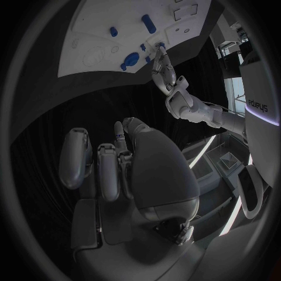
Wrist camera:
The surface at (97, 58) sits 15 centimeters from the camera.
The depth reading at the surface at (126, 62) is 22 centimeters.
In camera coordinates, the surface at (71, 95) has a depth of 20 centimeters.
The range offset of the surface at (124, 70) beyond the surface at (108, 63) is 6 centimeters.
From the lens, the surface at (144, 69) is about 39 centimeters away.
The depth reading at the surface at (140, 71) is 39 centimeters.
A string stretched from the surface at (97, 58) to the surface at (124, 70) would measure 12 centimeters.
